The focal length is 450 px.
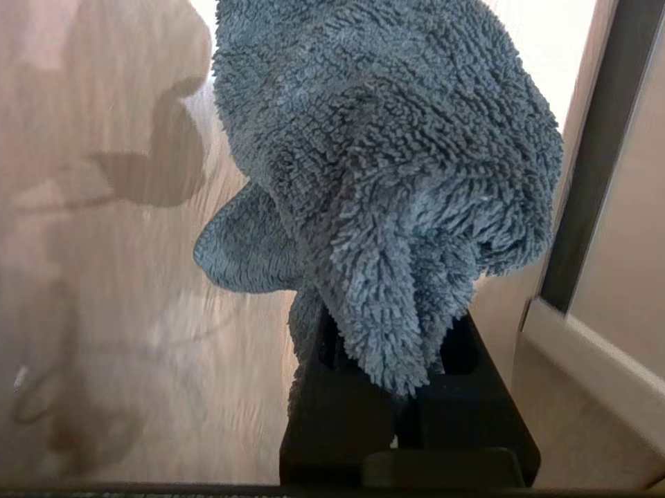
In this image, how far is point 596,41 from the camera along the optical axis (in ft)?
1.714

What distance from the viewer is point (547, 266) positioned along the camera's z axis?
2.098ft

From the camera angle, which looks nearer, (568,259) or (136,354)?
(136,354)

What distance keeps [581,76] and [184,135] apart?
47.0 centimetres

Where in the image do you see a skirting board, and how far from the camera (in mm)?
(639,392), 541 mm

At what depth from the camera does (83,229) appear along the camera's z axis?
1.316 ft

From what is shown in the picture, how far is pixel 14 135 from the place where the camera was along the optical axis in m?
0.354

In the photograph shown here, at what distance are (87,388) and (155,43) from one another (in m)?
0.340

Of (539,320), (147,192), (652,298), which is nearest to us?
(147,192)

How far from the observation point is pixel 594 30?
1.697ft

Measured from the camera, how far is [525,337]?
69.0cm

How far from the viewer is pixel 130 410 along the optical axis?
491mm

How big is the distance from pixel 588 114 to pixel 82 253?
1.948 feet

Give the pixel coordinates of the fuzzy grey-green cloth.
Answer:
(388,159)

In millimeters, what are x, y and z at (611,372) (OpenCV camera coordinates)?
(366, 162, 570)

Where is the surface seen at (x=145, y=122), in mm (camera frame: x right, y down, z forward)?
(-158, -108, 385)

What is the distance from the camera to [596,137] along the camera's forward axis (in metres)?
0.549

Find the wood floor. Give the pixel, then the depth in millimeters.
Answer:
(62,290), 415 millimeters

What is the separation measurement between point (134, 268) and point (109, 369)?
0.116 meters

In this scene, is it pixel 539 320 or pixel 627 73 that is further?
pixel 539 320
